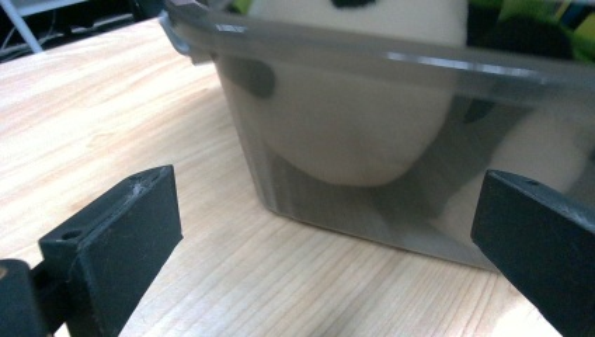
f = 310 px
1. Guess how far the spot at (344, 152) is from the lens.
It's 13.8 cm away.
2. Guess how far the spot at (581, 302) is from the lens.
It's 6.4 cm away.
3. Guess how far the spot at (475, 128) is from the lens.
It's 10.4 cm away.
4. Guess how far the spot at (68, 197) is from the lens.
It's 20.8 cm away.
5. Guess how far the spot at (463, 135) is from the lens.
It's 10.7 cm away.
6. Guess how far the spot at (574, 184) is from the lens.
It's 9.8 cm away.
